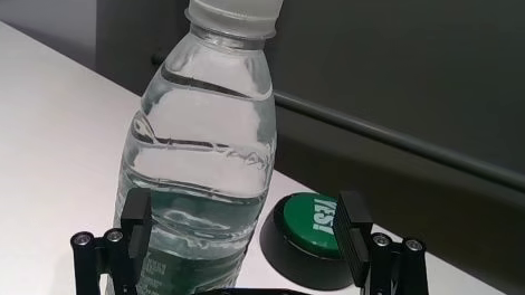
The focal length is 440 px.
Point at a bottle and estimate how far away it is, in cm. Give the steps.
Location: (201, 143)
Endpoints: (134, 118), (273, 151)
Size in pixels = √((273 - 134)² + (151 - 118)²) = 143 px
Actual size ≈ 5.3 cm
Depth = focal length · actual size / size in pixels = 440 · 5.3 / 143 = 16.3 cm
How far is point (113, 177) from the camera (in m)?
0.40
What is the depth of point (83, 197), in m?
0.37
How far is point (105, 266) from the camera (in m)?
0.14
